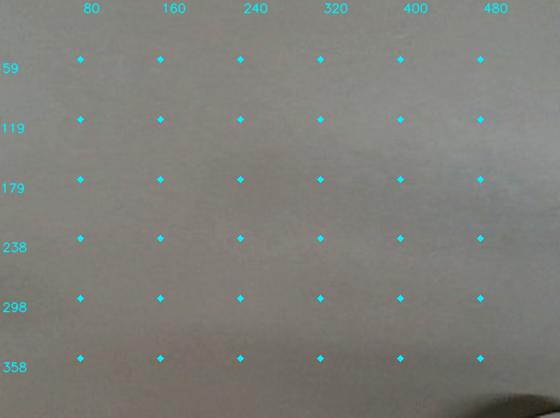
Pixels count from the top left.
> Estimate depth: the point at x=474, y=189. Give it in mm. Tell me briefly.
It's roughly 381 mm from the lens.
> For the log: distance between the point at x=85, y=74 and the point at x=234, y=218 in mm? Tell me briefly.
I get 95 mm.
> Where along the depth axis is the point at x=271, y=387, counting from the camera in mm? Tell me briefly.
It's roughly 373 mm from the lens.
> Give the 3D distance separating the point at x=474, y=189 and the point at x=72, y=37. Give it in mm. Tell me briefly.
Around 206 mm, point to point.
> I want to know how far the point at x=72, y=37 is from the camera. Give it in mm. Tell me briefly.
Approximately 345 mm.
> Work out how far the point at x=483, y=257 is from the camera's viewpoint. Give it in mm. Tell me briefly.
The point at x=483, y=257 sits about 385 mm away.
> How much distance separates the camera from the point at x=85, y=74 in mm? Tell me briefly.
About 347 mm.
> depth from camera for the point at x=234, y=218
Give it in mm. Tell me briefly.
363 mm from the camera.
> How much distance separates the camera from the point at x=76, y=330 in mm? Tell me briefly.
Its depth is about 355 mm.
